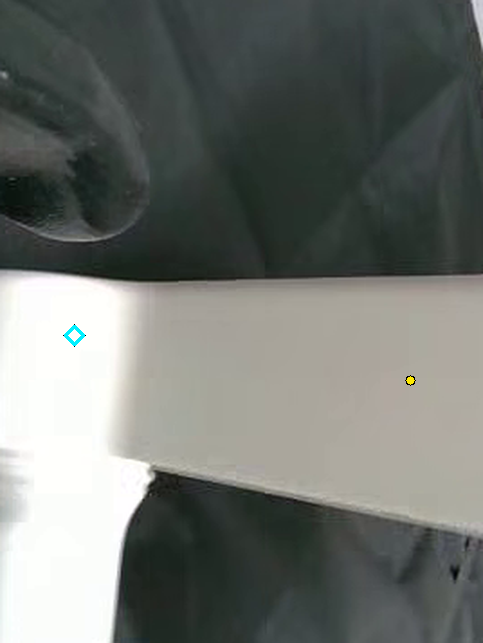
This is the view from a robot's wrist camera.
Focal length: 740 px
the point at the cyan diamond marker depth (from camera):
14.6 centimetres
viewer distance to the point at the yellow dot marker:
11.6 centimetres
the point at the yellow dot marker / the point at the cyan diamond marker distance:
6.7 centimetres
